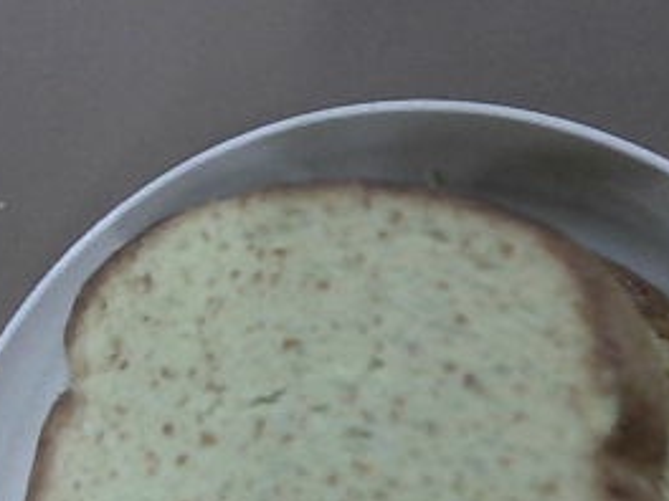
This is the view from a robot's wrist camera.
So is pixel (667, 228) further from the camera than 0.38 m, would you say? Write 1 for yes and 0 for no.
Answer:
0
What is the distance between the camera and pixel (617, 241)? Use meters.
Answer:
0.211
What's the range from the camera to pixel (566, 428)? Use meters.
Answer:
0.166
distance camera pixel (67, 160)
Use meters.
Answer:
0.281
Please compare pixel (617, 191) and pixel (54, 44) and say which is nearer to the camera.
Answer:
pixel (617, 191)
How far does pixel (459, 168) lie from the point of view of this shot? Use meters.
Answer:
0.221
